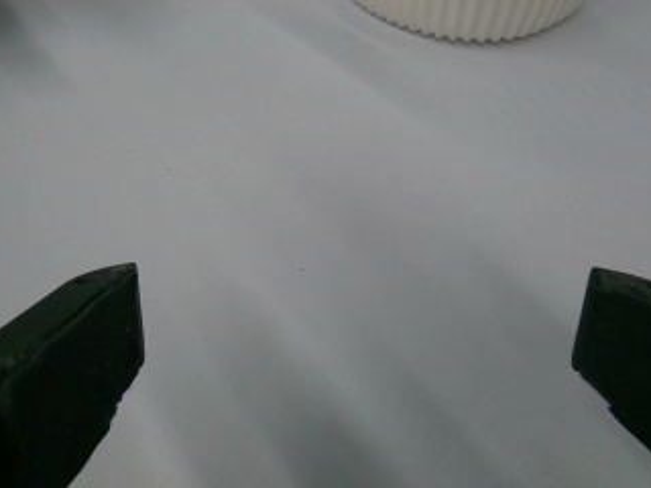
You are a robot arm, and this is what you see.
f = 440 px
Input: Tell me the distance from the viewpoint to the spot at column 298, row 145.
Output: It's roughly 19.7 centimetres from the lens.
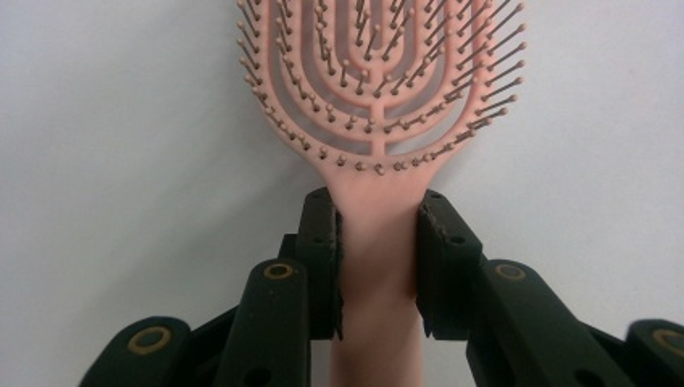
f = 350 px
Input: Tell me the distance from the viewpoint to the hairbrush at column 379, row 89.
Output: It's roughly 8.1 centimetres from the lens.
